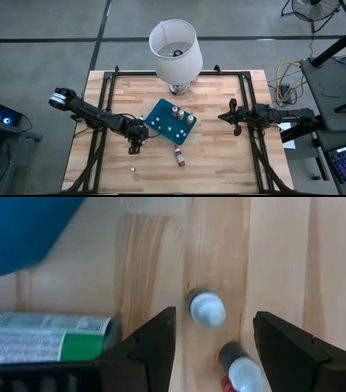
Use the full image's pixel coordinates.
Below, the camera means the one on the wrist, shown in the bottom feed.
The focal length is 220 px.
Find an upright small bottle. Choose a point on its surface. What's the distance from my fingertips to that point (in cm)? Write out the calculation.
Where the fingertips would meet: at (218, 317), depth ≈ 11.0 cm
Upright small bottle: at (206, 308), depth ≈ 12.5 cm
Ahead = object depth − fingertip depth = 12.5 − 11.0 = 1.5 cm
Right of the fingertips ≈ -0.5 cm
Down from the fingertips ≈ -0.3 cm
Straight-line distance = √(ahead² + right² + down²) = √(1.5² + (-0.5)² + (-0.3)²) = 1.6 cm
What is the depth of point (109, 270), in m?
0.14
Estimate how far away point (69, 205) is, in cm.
12.0
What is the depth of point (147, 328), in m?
0.08
